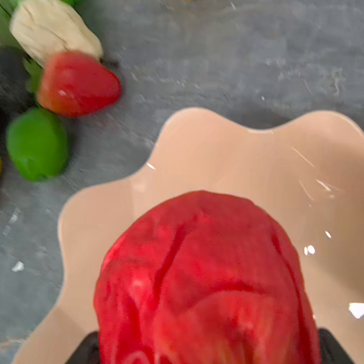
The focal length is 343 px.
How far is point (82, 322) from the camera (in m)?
0.22
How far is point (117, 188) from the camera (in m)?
0.24
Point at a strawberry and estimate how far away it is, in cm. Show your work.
Location: (78, 84)
Edge pixels: (67, 116), (93, 57)
Span in the image = √((93 - 67)² + (116 - 57)²) = 64 px
Real span ≈ 5.8 cm
Distance from the camera = focal length × real span / span in the image = 343 × 5.8 / 64 = 31.1 cm
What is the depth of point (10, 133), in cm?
30.5
